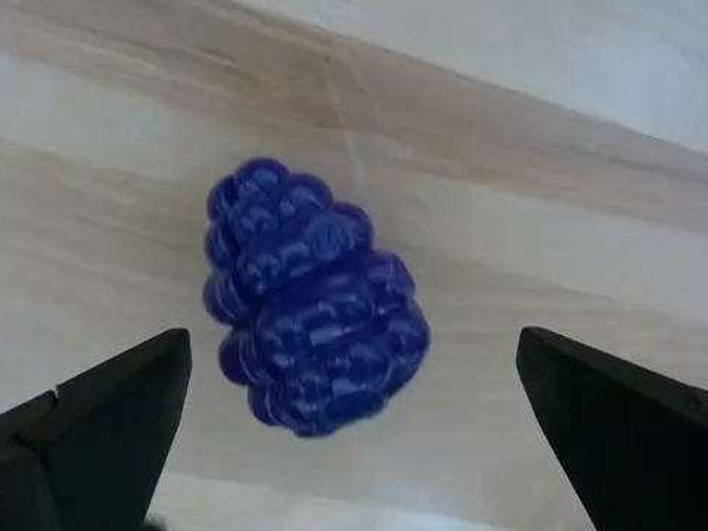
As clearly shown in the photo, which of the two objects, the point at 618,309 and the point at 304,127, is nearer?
the point at 304,127

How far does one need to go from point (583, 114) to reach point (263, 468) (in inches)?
5.80

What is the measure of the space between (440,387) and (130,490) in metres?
0.105

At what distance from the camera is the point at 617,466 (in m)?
0.080

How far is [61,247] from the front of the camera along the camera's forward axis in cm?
12.6

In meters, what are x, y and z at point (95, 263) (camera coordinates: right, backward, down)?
(-0.073, -0.129, -0.001)

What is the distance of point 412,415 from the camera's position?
0.530 feet

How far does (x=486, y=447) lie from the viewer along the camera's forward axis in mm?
171

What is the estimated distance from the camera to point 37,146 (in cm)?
11.7

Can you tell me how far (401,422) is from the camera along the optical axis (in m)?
0.162

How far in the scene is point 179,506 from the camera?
0.162 meters

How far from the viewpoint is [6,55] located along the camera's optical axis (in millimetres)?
109

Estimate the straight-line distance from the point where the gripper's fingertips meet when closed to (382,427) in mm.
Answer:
63

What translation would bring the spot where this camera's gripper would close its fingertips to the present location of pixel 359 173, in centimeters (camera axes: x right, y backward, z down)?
(0.0, -2.1, -4.5)

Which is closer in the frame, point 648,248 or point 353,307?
point 353,307

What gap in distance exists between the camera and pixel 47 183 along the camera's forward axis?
120 millimetres

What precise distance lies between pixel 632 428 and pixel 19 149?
0.146m

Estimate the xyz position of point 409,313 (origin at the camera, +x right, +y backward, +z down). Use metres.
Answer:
(0.012, -0.107, 0.011)

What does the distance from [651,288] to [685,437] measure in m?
0.102

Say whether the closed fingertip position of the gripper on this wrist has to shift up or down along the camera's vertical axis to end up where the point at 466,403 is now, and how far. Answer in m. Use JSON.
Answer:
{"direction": "down", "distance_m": 0.026}

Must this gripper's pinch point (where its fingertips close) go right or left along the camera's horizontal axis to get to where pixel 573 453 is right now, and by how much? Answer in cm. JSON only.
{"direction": "right", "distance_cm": 4.0}

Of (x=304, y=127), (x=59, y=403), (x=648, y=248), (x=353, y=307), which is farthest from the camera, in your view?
(x=648, y=248)

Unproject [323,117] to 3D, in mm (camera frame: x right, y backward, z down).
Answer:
(-8, -125, -39)

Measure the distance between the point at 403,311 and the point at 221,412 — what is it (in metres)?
0.079

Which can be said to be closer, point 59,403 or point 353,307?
point 59,403

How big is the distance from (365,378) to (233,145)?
69 millimetres

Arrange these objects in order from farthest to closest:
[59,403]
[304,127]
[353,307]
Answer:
1. [304,127]
2. [353,307]
3. [59,403]
